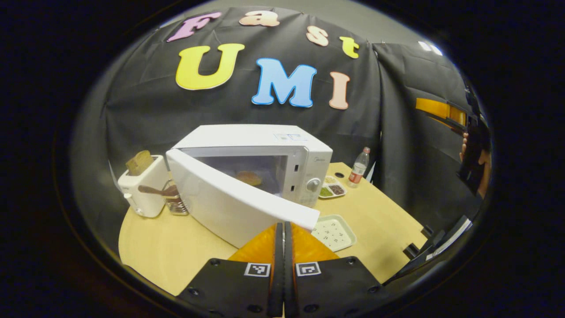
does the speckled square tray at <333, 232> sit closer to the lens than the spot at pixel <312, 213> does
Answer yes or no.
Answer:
No.
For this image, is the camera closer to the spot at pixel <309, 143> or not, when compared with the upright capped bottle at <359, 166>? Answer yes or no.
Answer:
Yes.
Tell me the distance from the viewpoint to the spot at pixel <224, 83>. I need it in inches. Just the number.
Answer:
21.5
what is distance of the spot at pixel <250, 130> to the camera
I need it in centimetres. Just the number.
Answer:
46.7
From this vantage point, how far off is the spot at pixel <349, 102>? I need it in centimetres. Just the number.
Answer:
83.0
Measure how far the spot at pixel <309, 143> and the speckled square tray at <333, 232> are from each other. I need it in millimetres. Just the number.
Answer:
341
